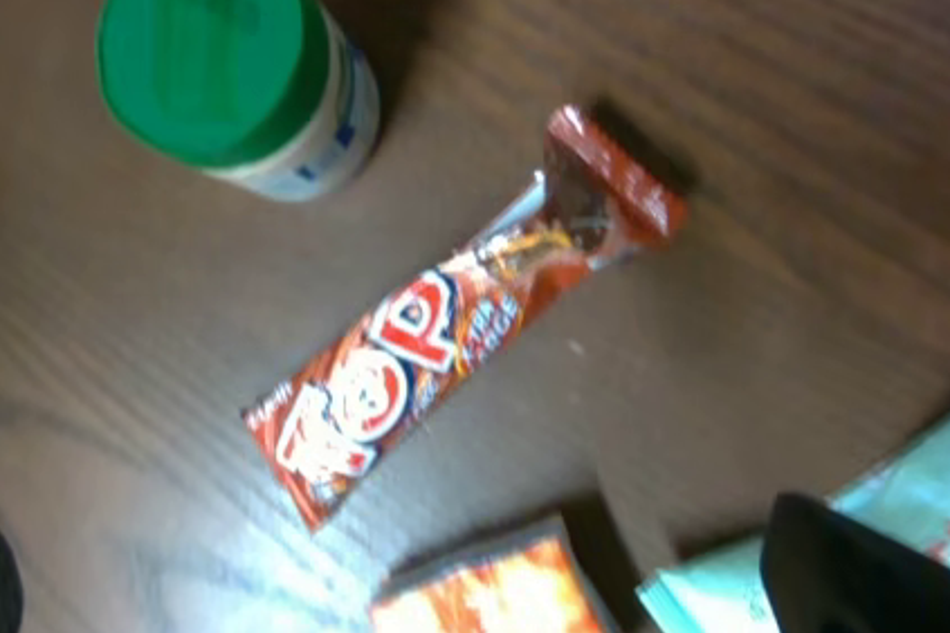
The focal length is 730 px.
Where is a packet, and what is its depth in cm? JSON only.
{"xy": [598, 212], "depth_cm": 22.3}
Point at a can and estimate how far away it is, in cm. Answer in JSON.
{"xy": [234, 72], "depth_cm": 19.7}
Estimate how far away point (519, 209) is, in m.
0.241
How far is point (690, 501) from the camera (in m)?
0.241
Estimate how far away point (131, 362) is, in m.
0.301
